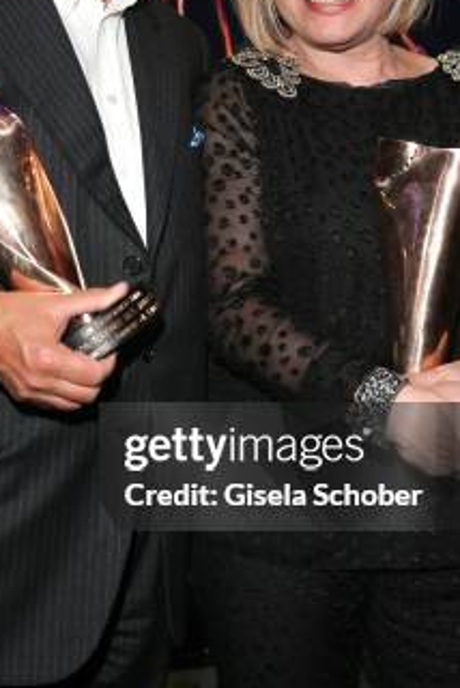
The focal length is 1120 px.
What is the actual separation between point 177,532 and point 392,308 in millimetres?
404

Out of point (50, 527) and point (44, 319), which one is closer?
point (44, 319)

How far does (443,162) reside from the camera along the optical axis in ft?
4.17

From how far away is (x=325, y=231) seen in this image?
1.39m

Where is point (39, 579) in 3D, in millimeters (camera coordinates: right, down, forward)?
(-221, 271, 1323)

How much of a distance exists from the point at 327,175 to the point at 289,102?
0.12 metres

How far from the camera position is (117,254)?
1.29 m

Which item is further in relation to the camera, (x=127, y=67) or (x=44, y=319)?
(x=127, y=67)

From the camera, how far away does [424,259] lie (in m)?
1.28

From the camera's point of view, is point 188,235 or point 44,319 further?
point 188,235

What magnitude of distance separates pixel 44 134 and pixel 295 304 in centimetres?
37

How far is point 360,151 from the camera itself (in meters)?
1.41

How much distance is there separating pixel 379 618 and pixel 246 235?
0.51 metres

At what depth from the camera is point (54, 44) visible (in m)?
1.26

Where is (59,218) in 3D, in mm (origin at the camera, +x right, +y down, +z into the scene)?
(-178, -131, 1158)

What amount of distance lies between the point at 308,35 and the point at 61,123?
41 centimetres

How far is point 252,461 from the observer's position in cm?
141

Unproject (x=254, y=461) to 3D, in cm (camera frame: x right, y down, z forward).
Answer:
(3, 14, 141)

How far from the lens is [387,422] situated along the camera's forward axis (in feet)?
4.21

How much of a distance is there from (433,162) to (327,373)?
268 millimetres

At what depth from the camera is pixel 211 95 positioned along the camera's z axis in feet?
4.72
